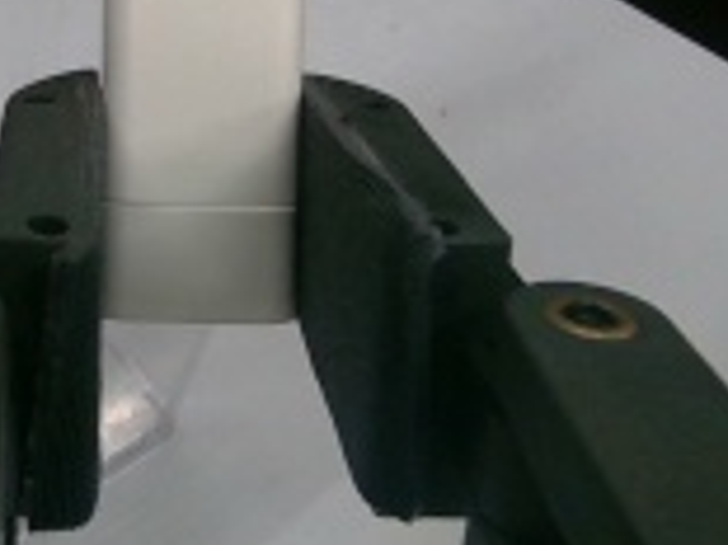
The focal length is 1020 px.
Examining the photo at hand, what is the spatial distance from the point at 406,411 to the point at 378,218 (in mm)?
15

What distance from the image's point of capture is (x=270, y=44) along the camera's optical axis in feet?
0.295

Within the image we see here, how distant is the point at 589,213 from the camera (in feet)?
1.228

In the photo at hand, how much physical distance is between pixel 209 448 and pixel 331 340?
0.542 ft

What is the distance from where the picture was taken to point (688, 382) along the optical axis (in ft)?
0.242

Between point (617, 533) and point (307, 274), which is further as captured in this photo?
point (307, 274)

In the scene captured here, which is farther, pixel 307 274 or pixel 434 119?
pixel 434 119

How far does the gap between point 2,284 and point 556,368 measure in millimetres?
39

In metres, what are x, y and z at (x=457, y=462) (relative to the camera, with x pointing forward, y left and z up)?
(0.086, -0.007, -0.015)

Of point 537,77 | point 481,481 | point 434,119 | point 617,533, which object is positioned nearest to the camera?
point 617,533

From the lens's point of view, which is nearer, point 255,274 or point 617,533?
point 617,533

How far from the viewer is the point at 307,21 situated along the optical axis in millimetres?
401

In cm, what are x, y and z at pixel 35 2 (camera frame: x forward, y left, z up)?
(19.6, 6.6, 5.5)

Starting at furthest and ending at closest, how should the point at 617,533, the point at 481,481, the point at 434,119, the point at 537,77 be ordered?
1. the point at 537,77
2. the point at 434,119
3. the point at 481,481
4. the point at 617,533

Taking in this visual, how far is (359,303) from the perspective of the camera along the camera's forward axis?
0.292ft

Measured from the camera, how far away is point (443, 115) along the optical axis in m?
0.387

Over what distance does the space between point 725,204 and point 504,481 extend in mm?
350

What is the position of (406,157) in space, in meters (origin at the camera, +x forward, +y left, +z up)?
(0.090, -0.003, 0.010)

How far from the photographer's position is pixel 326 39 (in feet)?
1.301

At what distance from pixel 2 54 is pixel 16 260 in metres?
0.139

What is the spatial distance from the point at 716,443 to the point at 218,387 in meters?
0.208

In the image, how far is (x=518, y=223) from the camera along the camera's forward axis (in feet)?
1.173

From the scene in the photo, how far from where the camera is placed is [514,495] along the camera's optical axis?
80 mm
